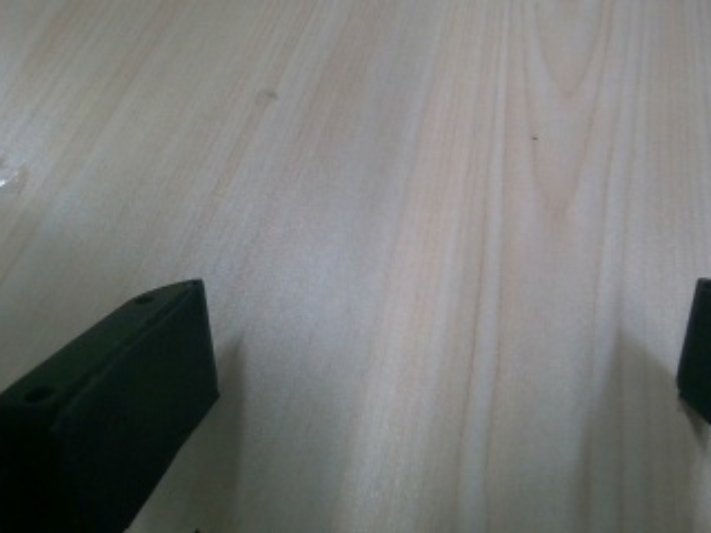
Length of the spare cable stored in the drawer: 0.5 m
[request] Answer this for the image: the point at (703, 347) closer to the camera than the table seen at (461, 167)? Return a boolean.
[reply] True
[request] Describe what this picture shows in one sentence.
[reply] Two dark gripper fingers, at the left and right edges, are held over a pale wood-grain surface with nothing between them.
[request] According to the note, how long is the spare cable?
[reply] 0.5 m
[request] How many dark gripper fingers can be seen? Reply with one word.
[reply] Two
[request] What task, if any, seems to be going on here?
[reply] None clear; the open gripper holds nothing
